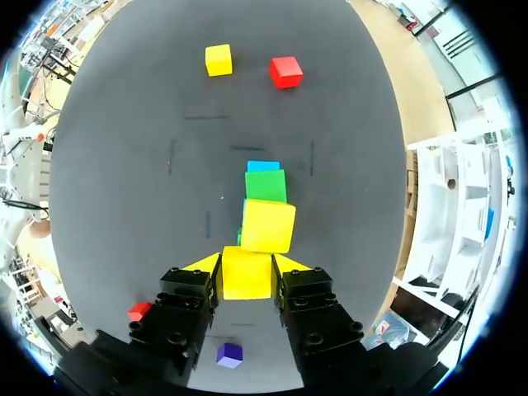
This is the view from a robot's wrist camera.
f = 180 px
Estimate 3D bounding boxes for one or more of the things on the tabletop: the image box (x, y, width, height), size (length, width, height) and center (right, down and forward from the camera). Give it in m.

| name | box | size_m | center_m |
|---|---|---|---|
| red cube | [269, 56, 35, 33] | [0.035, 0.033, 0.029] | [0.027, -0.150, 0.172] |

